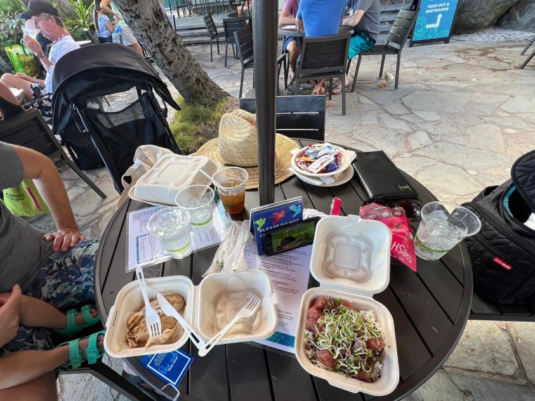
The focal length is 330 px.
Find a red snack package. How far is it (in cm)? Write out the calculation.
Pixel: (396, 231)
Edges: (375, 203), (416, 271)
Span in the image = √((416 - 375)² + (271 - 203)²) = 79 px
Actual span ≈ 13.9 cm
Depth = focal length × actual span / span in the image = 330 × 13.9 / 79 = 58.1 cm
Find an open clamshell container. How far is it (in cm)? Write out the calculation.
Pixel: (356, 283)
Edges: (348, 216), (359, 391)
Span in the image = √((359 - 348)² + (391 - 216)²) = 175 px
Actual span ≈ 28.3 cm
Depth = focal length × actual span / span in the image = 330 × 28.3 / 175 = 53.4 cm
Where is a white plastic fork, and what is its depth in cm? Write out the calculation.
Pixel: (150, 310)
Edges: (137, 266), (157, 337)
Span in the image = √((157 - 137)² + (337 - 266)²) = 74 px
Actual span ≈ 10.8 cm
Depth = focal length × actual span / span in the image = 330 × 10.8 / 74 = 48.2 cm
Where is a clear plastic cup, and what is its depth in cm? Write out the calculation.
Pixel: (443, 228)
Edges: (414, 249), (469, 210)
Span in the image = √((469 - 414)² + (249 - 210)²) = 67 px
Actual span ≈ 12.4 cm
Depth = focal length × actual span / span in the image = 330 × 12.4 / 67 = 61.1 cm
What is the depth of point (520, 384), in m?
0.799
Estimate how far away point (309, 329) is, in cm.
45.8
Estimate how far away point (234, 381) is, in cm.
47.8
